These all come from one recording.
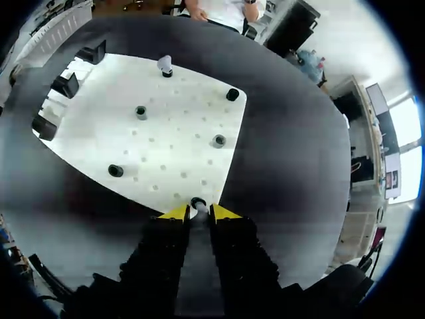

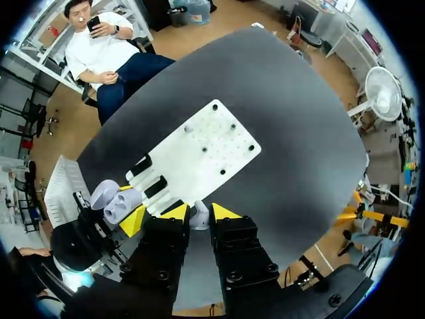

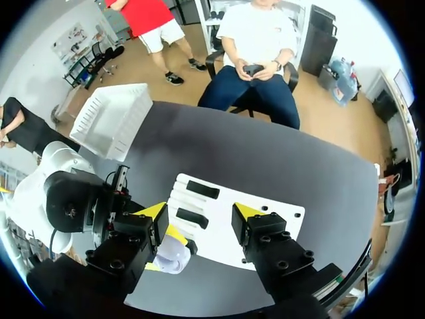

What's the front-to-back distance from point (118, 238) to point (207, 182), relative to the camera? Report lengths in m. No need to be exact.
0.23
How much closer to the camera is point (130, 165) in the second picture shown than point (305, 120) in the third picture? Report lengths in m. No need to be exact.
0.74
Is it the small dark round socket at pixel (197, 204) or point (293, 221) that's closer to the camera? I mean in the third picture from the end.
small dark round socket at pixel (197, 204)
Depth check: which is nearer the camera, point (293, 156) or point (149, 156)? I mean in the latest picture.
point (293, 156)
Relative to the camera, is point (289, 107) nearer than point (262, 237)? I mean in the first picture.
no
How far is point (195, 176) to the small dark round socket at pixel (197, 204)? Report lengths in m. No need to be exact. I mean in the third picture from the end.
0.03
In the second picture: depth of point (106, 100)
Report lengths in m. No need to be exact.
0.63
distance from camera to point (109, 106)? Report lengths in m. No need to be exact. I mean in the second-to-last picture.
0.63
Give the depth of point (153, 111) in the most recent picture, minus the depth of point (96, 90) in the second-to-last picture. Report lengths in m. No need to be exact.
-0.25
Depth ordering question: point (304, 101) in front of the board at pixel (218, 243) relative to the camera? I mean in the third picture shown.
no
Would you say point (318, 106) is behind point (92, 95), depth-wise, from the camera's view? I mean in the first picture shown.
yes
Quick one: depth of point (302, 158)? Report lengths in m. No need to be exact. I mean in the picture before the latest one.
0.28
